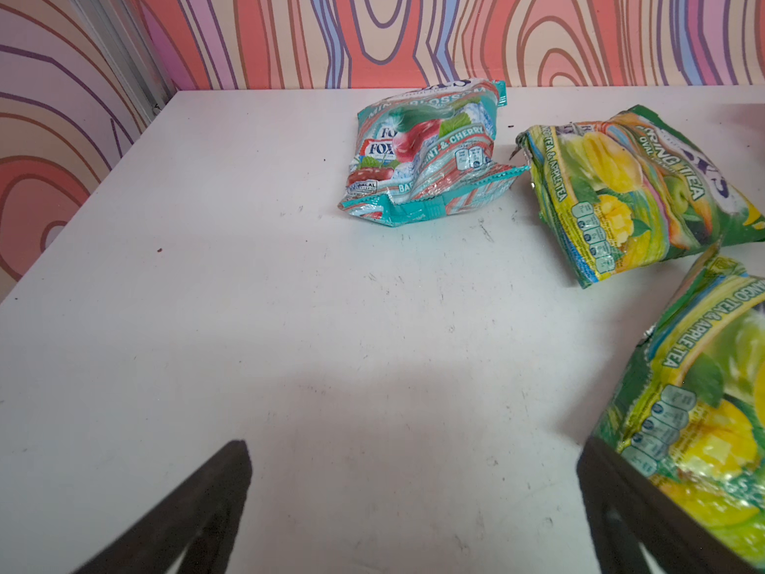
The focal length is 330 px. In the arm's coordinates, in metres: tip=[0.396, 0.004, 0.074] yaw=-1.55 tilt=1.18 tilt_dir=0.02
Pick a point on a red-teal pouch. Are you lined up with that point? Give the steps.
Red-teal pouch: pixel (429, 156)
Spot straight below the gripper: (405, 504)
Gap right in the image ≈ 0.017 m
Gap up in the image ≈ 0.175 m
Image right, in the arm's axes = (cos(yaw), sin(yaw)) = (cos(-1.55), sin(-1.55)) = (0.021, -1.000)
Image up, in the arm's axes = (-sin(yaw), cos(yaw)) = (1.000, 0.021)
Move = gap right × image right + gap up × image up = 0.017 × (0.021, -1.000) + 0.175 × (1.000, 0.021) = (0.175, -0.013) m
New position = tip + move = (0.396, 0.004) + (0.175, -0.013) = (0.571, -0.009) m
Distance to move = √(0.175² + (-0.013)²) = 0.175 m
Lined up (within 0.02 m)? 0.175 ≥ 0.02, so no
